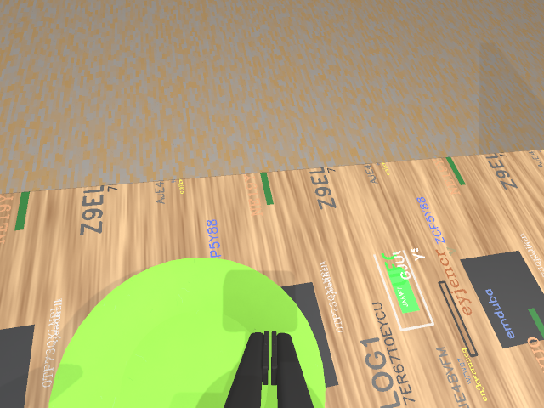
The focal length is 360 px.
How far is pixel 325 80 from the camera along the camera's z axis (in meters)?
1.687

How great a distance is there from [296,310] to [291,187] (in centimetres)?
12.9

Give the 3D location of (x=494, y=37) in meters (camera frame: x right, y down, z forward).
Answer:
(1.298, -0.970, 2.080)

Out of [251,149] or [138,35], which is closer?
[251,149]

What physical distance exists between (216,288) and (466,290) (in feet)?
0.742

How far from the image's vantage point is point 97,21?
1690mm

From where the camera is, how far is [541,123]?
1731 mm

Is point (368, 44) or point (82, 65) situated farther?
point (368, 44)

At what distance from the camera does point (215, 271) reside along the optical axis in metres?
0.288

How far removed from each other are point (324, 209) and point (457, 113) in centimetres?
163.3

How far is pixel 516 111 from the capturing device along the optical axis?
1.753 meters

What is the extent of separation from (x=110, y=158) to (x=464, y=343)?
1288mm

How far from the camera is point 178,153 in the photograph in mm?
1356

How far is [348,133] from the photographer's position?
1.529 metres

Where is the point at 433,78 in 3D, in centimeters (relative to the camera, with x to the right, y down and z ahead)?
(81.5, -63.5, 180.3)

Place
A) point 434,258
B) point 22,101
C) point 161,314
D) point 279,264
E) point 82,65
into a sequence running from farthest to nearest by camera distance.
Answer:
point 82,65
point 22,101
point 434,258
point 279,264
point 161,314

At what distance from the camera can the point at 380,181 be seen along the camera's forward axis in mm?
378

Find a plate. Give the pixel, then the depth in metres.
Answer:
(180, 339), 0.269 metres
